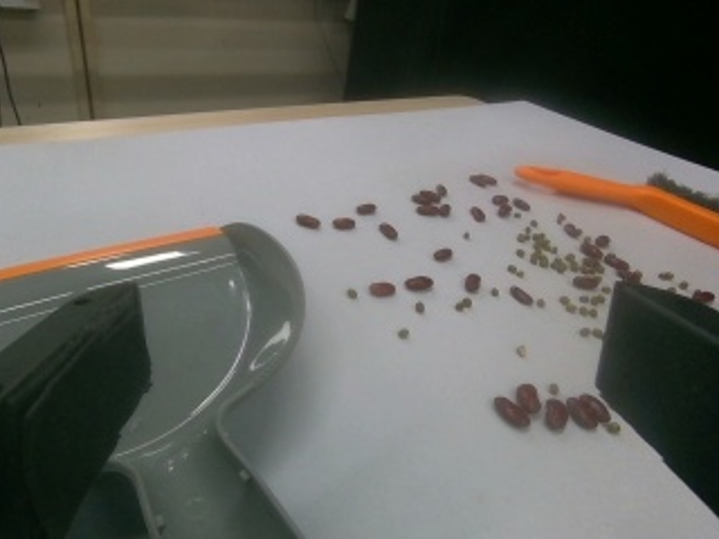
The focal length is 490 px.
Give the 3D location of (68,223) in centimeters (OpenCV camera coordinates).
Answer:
(-16.6, -2.6, 26.4)

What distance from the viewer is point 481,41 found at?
124.9 centimetres

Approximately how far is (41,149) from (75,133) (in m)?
0.09

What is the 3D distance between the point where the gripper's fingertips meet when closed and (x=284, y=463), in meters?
0.09

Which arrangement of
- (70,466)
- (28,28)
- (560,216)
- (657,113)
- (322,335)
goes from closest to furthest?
1. (70,466)
2. (322,335)
3. (560,216)
4. (657,113)
5. (28,28)

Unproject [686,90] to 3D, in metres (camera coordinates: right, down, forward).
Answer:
(0.484, -0.266, 0.758)

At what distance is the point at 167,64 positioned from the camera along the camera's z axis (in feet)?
4.64

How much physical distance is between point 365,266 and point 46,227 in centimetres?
18.0

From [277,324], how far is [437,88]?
1363 millimetres

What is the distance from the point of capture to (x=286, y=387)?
0.644ft

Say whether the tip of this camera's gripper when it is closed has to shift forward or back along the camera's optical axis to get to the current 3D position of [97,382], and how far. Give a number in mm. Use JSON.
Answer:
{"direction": "back", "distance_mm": 42}

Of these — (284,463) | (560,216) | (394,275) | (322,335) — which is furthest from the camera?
(560,216)

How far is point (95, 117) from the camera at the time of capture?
4.422ft

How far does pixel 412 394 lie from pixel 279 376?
56mm

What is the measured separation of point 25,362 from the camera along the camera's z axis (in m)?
0.06

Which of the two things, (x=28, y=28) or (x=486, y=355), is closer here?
(x=486, y=355)

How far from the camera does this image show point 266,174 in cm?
36.3

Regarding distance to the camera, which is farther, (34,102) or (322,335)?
(34,102)

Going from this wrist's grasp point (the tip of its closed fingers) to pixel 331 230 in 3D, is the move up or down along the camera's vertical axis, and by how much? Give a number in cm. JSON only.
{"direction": "up", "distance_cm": 3.2}

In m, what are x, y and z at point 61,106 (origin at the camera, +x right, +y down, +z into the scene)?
(-0.818, -0.448, 1.267)

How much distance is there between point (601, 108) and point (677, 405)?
0.95 metres

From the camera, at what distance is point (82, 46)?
1.23 meters

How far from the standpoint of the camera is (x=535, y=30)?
1.06 meters

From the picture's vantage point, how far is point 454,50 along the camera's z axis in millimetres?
1353

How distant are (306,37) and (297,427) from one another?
1.73 metres

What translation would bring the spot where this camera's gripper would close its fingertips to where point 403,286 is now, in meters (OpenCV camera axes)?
(0.022, 0.003, 0.159)
